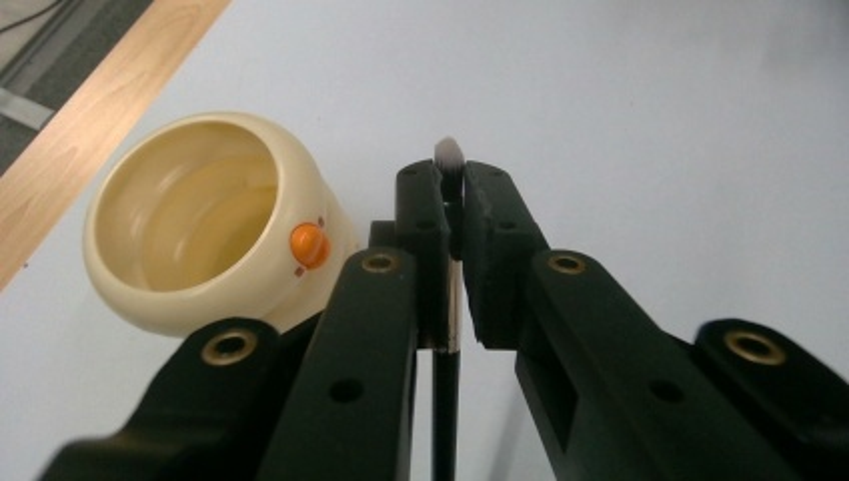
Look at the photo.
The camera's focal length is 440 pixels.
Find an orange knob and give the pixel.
(x=309, y=245)

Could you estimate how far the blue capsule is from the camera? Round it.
Not found

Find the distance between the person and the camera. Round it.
Can't see any person

